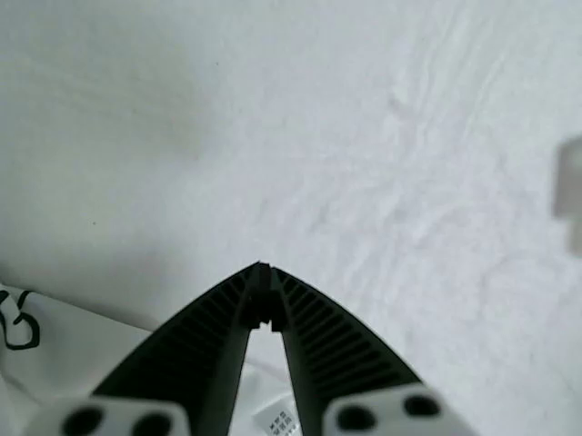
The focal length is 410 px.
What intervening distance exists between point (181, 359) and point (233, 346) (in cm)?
1.4

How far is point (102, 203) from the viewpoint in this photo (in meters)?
0.168

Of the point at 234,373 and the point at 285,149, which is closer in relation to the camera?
the point at 234,373

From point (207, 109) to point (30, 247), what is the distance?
3.85 inches

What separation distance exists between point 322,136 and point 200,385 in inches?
4.06

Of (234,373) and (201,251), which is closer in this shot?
(234,373)

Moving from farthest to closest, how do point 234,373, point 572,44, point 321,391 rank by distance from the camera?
point 572,44, point 234,373, point 321,391

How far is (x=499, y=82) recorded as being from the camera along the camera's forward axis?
0.489 feet

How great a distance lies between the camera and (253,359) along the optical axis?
0.612 feet

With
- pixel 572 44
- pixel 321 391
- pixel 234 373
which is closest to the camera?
pixel 321 391

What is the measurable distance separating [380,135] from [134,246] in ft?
0.363

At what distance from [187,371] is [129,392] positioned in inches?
0.47

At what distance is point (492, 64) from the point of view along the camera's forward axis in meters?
0.147

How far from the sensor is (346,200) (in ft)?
0.539

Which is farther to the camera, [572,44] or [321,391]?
[572,44]

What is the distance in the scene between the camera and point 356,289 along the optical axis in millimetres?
176

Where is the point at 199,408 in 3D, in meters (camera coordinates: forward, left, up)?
(0.078, 0.017, -0.036)

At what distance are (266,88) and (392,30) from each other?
4.9 cm

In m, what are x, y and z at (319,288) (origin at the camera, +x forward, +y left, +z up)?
(0.176, -0.012, -0.030)

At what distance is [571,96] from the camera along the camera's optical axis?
0.150 meters

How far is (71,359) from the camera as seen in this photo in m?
0.182

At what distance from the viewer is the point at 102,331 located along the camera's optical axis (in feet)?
0.595

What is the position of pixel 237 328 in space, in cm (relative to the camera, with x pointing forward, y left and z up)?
(10.4, 1.3, -2.8)
